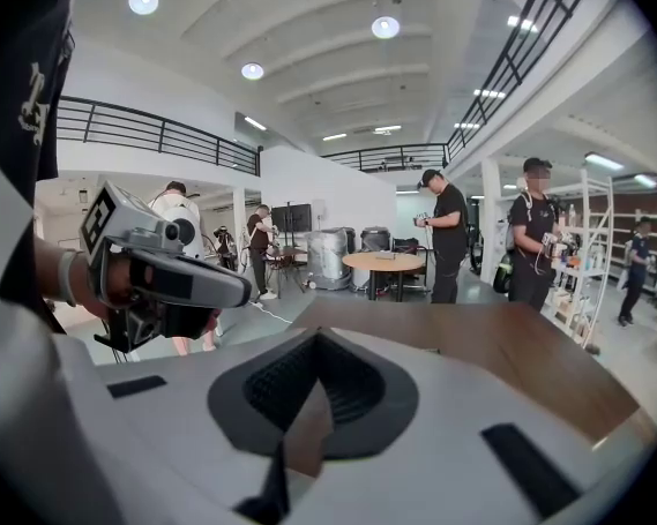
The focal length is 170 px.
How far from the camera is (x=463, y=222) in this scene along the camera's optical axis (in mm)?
1451

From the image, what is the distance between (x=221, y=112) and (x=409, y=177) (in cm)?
564.6

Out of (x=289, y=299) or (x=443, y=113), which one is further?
(x=443, y=113)

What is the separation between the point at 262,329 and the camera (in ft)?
6.59

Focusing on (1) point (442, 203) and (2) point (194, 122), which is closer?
(1) point (442, 203)

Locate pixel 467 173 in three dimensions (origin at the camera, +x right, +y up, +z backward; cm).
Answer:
(327.4, 198.2, -317.2)

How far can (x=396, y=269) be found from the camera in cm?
162.1

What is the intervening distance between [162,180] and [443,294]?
5.01m

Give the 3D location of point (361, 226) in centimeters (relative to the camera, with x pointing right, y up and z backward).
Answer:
(79.2, 83.4, -399.6)

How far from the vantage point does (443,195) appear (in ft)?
5.09

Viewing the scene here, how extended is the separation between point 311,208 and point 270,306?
2.66 metres

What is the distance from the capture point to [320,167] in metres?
4.04

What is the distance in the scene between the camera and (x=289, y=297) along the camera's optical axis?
2912mm

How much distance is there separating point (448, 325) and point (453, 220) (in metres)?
1.24

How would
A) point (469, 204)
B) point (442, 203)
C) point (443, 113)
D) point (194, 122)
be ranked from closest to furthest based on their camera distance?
point (442, 203), point (194, 122), point (443, 113), point (469, 204)

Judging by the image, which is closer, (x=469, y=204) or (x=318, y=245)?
(x=318, y=245)

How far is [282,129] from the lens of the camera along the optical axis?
5.42 m

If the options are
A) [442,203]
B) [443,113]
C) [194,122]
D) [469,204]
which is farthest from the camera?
[469,204]

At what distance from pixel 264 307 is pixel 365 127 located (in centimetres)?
784.5

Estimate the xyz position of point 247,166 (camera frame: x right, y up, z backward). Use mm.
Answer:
(-2455, 2901, -4504)

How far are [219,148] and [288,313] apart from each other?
14.749 ft

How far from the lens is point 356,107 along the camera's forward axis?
5.06 metres

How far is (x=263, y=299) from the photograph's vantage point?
2826 mm
